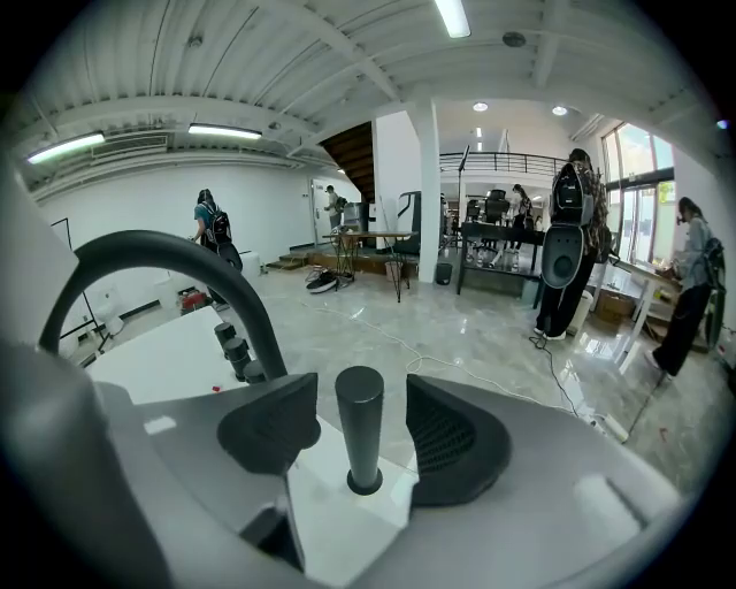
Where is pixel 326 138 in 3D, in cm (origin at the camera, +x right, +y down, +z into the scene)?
(-79.5, -312.2, 284.4)

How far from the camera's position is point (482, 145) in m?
5.349

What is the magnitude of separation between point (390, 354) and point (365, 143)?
4.041 m

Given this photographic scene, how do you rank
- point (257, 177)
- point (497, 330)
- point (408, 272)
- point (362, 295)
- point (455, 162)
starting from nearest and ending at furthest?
1. point (497, 330)
2. point (362, 295)
3. point (408, 272)
4. point (257, 177)
5. point (455, 162)

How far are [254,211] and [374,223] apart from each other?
2965 millimetres

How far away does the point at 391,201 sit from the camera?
297.7 cm

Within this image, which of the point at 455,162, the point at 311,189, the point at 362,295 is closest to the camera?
the point at 362,295

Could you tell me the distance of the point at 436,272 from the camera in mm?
2433

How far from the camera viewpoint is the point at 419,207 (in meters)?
2.607

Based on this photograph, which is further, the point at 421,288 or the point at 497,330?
the point at 421,288

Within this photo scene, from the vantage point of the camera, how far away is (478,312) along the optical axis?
1615mm

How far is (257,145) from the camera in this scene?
2891 mm

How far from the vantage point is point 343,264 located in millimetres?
3351

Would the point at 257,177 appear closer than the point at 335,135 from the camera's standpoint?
No

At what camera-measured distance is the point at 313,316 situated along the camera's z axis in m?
1.756

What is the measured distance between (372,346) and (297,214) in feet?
15.661

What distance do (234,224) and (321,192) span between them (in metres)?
2.960

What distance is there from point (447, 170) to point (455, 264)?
249.69 inches

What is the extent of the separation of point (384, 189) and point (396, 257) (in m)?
1.245

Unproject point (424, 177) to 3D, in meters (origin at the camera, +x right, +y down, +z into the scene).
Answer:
(0.832, -1.570, 2.092)

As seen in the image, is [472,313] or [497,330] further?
[472,313]

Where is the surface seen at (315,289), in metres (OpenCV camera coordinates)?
(-0.671, -0.021, 2.317)

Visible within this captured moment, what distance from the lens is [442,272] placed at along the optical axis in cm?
236.3
